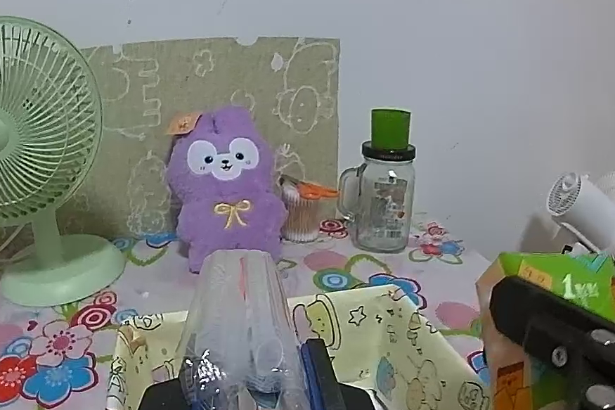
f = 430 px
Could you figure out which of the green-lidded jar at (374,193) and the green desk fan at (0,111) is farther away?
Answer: The green-lidded jar
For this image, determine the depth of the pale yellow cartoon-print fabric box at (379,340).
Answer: 30.6 cm
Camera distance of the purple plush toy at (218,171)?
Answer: 52.7 cm
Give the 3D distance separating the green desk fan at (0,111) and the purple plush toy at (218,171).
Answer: 27.2 cm
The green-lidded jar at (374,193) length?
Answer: 18.7 cm
